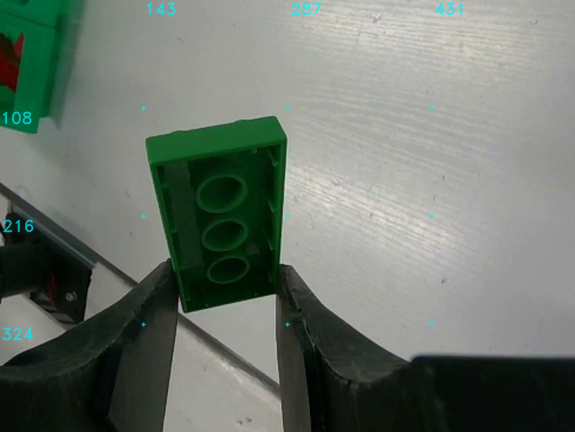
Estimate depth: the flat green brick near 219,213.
11.8 cm
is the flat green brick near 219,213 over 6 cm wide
no
